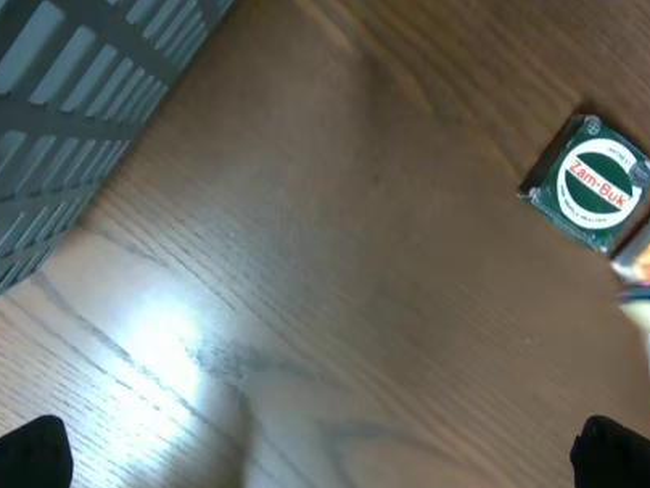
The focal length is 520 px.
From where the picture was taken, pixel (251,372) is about 35.5 cm away.
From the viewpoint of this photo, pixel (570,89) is 34.6 cm away.
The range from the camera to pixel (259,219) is 34.4 cm.
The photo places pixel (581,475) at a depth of 9.1 cm.
